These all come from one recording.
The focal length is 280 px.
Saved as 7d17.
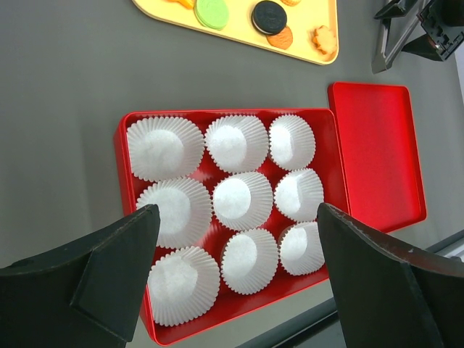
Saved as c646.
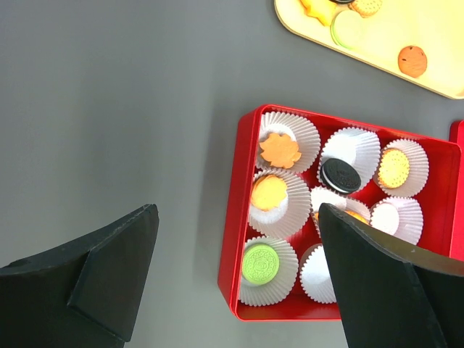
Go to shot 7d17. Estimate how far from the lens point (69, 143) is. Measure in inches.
10.4 inches.

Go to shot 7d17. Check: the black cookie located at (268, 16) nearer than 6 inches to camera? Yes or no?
No.

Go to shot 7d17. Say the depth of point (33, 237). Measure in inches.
9.6 inches.

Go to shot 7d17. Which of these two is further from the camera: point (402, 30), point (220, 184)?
Point (402, 30).

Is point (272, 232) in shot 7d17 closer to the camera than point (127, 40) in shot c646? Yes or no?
No.

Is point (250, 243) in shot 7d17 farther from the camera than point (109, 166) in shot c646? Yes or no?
Yes.

